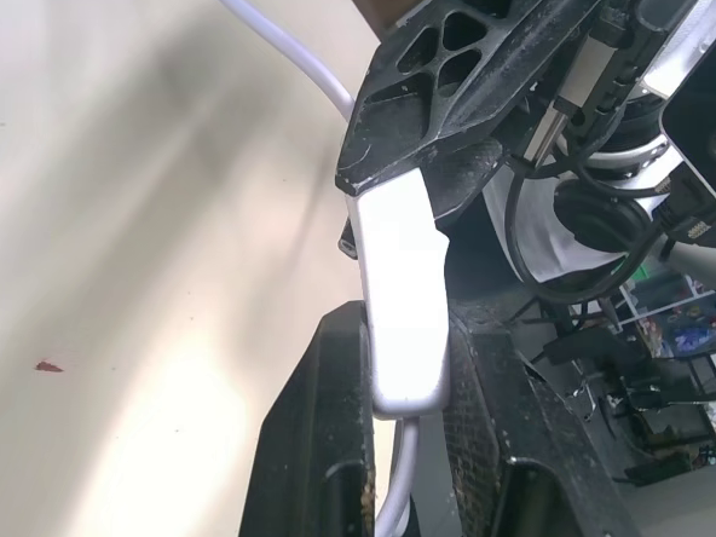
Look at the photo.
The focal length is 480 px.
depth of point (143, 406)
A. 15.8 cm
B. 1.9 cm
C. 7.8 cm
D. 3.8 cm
A. 15.8 cm
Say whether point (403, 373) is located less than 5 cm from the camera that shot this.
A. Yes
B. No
B. No
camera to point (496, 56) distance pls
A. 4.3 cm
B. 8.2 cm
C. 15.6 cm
B. 8.2 cm
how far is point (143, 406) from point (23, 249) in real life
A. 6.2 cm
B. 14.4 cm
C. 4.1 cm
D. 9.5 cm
A. 6.2 cm
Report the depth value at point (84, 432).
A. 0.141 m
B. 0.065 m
A. 0.141 m
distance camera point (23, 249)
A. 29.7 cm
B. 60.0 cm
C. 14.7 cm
C. 14.7 cm
